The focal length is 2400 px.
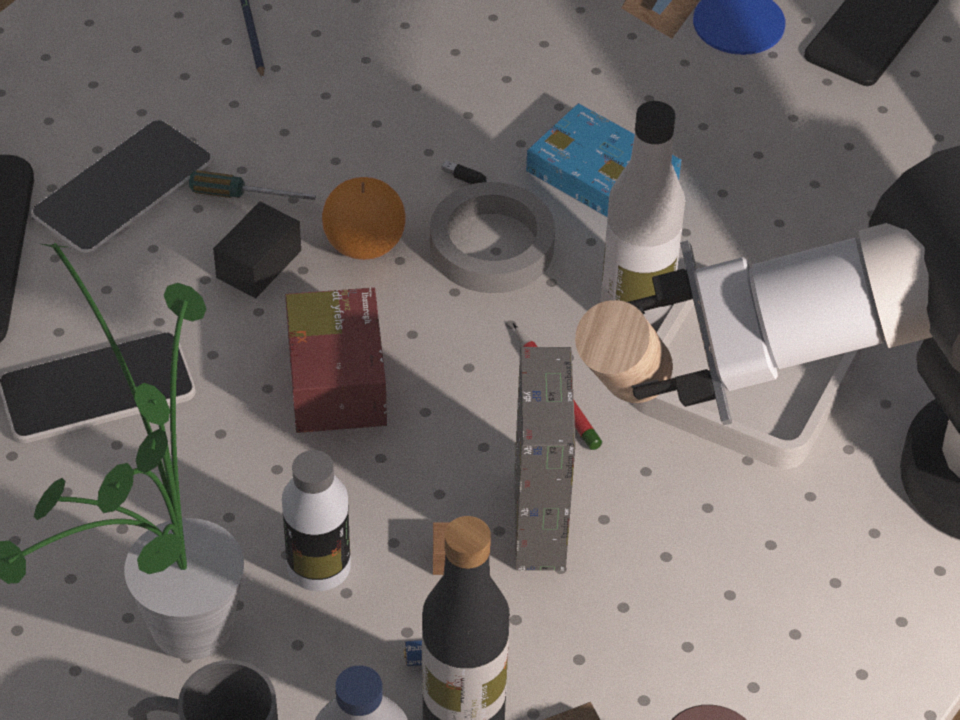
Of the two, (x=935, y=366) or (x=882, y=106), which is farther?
(x=882, y=106)

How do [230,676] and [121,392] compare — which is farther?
[121,392]

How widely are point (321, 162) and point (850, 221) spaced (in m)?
0.462

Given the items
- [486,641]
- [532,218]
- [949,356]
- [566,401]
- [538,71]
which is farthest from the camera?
[538,71]

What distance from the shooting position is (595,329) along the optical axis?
1.546 m

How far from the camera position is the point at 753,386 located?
76.77 inches

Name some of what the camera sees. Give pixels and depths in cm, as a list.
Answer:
- phone (89, 387): 193.1 cm

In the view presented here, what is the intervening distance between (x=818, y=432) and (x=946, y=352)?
41.0cm

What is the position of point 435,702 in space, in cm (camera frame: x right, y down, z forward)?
(-3.1, 24.1, 169.4)

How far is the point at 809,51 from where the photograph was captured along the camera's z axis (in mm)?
2194

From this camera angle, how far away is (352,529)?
6.093 feet

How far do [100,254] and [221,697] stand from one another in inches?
19.11

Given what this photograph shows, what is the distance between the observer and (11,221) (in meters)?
2.042

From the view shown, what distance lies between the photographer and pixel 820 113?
2155 millimetres

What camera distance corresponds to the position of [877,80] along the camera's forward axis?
7.151 ft

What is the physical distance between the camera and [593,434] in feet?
6.250

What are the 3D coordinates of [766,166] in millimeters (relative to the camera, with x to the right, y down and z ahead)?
(252, -170, 2112)

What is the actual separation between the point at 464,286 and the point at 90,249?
317mm
